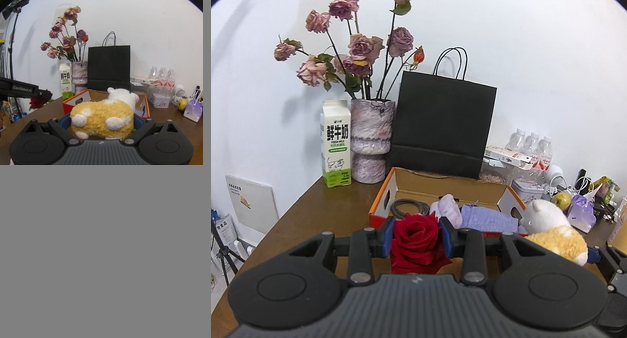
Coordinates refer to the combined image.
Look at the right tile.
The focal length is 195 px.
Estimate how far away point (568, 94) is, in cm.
53.4
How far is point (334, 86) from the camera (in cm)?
56.0
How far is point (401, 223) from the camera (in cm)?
13.5
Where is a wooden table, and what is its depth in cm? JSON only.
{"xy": [320, 205], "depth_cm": 42.0}
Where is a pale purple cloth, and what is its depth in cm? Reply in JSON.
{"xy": [486, 221], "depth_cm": 37.0}
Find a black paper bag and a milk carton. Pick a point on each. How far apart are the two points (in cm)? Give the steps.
Black paper bag: at (442, 127), depth: about 49.9 cm
Milk carton: at (335, 146), depth: about 47.4 cm
Offset in the image plane: about 28.3 cm
Depth offset = 49.9 - 47.4 = 2.5 cm
Distance = sqrt(offset in the image plane^2 + depth offset^2) = sqrt(28.3^2 + 2.5^2) = 28.4 cm
